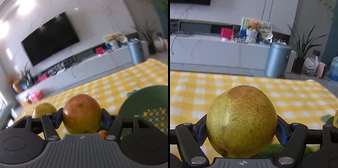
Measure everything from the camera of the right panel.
The speckled yellow-green pear at x=241, y=122 measures 0.06 m across.
